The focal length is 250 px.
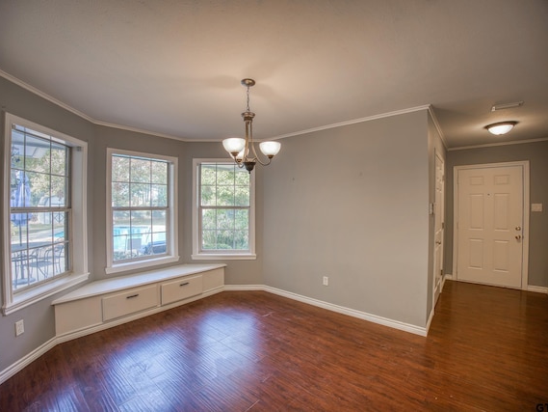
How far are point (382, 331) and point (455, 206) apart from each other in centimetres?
326

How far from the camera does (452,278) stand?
491cm

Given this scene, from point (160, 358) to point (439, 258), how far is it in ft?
13.1

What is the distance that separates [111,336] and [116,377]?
826mm

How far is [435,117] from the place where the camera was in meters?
3.12

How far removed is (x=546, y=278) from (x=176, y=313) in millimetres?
5807

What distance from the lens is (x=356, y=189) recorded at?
329 cm

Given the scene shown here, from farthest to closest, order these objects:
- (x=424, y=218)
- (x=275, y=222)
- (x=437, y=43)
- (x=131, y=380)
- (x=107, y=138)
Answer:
(x=275, y=222)
(x=107, y=138)
(x=424, y=218)
(x=131, y=380)
(x=437, y=43)

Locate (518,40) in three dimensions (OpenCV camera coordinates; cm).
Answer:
(159, -108, 165)

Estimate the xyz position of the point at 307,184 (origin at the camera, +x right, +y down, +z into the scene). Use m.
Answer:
(0.50, -0.32, 3.75)

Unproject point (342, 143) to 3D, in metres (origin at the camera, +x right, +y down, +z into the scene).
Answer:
(0.91, -0.84, 3.39)

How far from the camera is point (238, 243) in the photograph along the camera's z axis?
4306 mm

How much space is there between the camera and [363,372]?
217 centimetres

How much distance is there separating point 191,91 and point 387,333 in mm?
3313

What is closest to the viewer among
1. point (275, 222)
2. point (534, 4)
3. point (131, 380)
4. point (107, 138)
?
point (534, 4)

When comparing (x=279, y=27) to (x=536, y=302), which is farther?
(x=536, y=302)

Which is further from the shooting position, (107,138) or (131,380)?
(107,138)

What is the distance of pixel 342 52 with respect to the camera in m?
1.80

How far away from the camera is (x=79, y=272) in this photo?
3010mm

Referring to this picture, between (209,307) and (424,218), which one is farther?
(209,307)

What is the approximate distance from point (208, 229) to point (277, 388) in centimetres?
274

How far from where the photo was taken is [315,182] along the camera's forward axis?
3667mm

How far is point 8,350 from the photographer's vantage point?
2.08m
